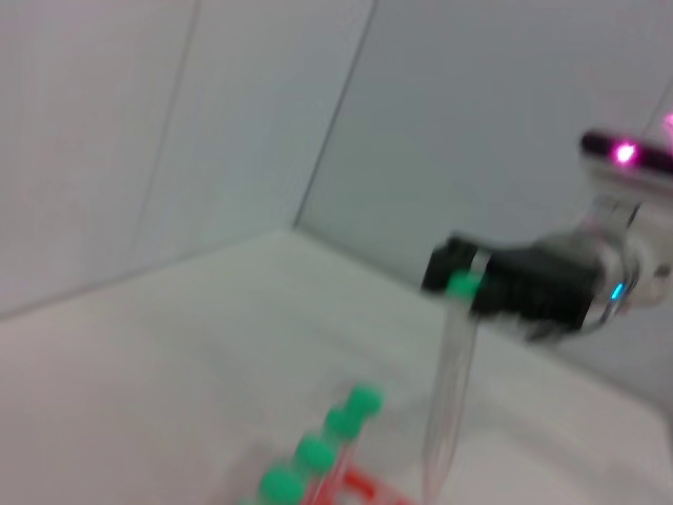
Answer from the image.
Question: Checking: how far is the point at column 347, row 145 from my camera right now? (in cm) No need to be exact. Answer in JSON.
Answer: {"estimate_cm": 94}

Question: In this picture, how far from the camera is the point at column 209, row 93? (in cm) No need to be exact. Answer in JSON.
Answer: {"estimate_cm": 61}

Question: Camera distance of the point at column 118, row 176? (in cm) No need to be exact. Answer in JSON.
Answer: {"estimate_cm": 55}

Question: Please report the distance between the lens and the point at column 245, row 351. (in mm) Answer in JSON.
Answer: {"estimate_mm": 583}

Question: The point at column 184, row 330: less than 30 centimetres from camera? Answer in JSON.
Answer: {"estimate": false}

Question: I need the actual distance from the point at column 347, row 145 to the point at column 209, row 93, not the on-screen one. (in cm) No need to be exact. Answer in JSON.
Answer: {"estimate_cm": 36}

